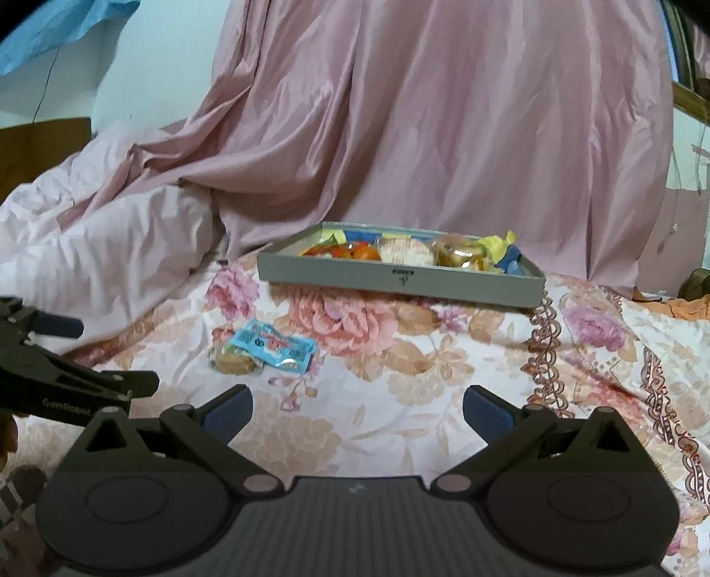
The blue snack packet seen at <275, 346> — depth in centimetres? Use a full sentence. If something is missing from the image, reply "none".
The blue snack packet seen at <275, 346> sits 36 centimetres from the camera.
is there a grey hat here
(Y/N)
N
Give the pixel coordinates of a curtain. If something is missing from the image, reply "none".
<443, 111>
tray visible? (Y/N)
Y
